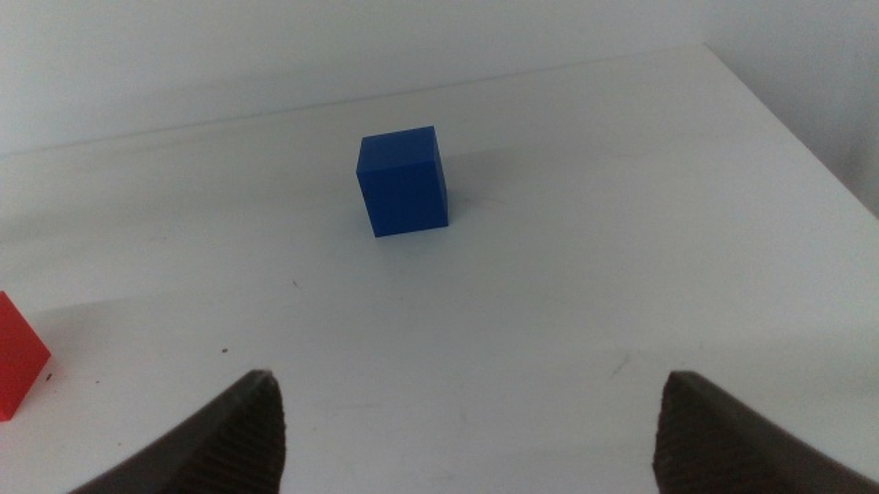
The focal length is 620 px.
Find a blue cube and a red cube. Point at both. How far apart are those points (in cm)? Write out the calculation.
Blue cube: pixel (405, 181), depth ~ 39.8 cm
Red cube: pixel (17, 358), depth ~ 34.9 cm
Gap in the image plane ~ 23.9 cm
Depth gap = 39.8 - 34.9 = 4.9 cm
Straight-line distance = sqrt(gap in the image plane**2 + depth gap**2) = sqrt(23.9**2 + 4.9**2) = 24.4 cm
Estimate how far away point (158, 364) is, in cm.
35.6
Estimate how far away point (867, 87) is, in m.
0.588
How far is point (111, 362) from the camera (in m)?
0.364
